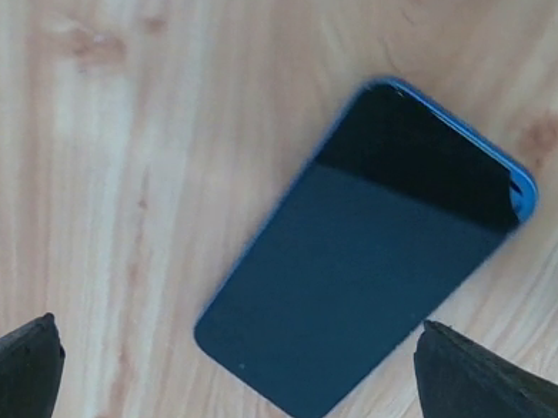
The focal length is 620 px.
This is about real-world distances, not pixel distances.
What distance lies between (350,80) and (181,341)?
0.494 feet

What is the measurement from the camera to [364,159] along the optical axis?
21.8 cm

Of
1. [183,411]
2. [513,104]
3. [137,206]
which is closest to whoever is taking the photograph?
[513,104]

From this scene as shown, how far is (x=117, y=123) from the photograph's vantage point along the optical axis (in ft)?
0.84

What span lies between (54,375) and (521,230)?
159 mm

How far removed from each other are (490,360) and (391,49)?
125 millimetres

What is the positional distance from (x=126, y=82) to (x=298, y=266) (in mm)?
101

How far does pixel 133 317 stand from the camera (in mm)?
299

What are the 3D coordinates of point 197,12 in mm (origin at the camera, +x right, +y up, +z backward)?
(-30, 71, -227)

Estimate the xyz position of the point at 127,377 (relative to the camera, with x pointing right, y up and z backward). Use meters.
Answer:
(-0.081, -0.089, -0.318)

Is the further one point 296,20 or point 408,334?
point 408,334

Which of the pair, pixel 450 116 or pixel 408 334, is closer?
pixel 450 116

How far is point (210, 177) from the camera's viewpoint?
0.25 metres

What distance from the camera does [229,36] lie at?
0.23 meters

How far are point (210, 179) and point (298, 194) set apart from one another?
4.1 cm

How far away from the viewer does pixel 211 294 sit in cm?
27.7

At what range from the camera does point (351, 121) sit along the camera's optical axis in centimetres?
21.5

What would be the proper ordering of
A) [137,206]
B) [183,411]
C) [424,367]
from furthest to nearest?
[183,411], [137,206], [424,367]

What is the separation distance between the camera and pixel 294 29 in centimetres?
21.8

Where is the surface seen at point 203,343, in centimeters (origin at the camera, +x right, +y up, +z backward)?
(-3.4, -6.1, -27.4)

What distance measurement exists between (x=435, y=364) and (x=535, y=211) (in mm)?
101

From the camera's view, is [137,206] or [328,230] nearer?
[328,230]

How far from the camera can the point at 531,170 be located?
0.684ft
